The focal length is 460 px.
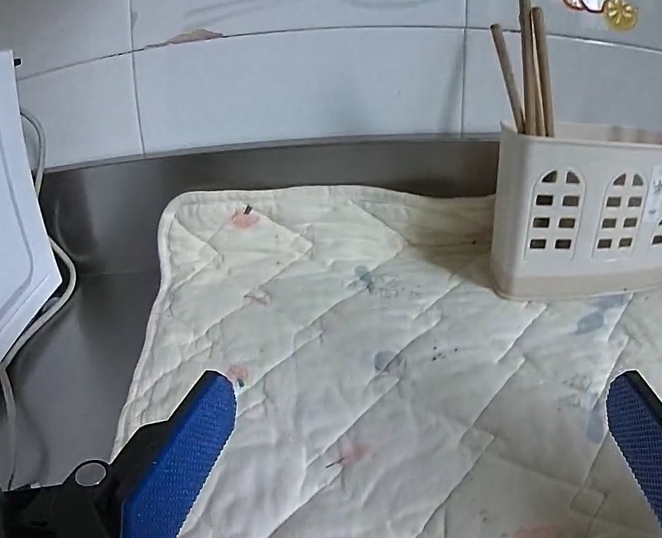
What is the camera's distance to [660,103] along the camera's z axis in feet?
1.338

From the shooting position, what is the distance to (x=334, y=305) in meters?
0.383

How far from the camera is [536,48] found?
260mm

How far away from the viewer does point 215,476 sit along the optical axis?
242 millimetres

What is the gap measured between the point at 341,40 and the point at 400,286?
234 millimetres

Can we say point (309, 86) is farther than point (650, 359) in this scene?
Yes

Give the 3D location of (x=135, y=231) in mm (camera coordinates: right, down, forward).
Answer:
(-214, -38, 471)

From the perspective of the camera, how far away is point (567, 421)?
0.247m

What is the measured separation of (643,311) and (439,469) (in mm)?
242

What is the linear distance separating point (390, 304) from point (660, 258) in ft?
0.836

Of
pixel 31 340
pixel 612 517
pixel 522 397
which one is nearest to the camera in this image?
pixel 612 517

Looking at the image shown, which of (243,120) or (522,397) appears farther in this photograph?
(243,120)

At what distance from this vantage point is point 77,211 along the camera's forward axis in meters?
0.463

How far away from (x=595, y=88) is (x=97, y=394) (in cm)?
55.4

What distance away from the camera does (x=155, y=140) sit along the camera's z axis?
44.1cm

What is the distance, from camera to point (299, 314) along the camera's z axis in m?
0.377

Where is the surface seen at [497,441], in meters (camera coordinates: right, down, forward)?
(0.093, 0.102, 0.244)

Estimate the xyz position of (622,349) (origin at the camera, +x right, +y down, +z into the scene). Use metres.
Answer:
(0.216, 0.065, 0.296)

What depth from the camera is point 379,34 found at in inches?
15.40

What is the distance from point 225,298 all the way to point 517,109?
0.935 ft

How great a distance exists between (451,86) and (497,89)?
49 mm

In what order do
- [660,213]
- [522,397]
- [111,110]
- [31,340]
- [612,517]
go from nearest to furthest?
[612,517] < [522,397] < [660,213] < [31,340] < [111,110]

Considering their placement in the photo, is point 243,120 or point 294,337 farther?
point 243,120
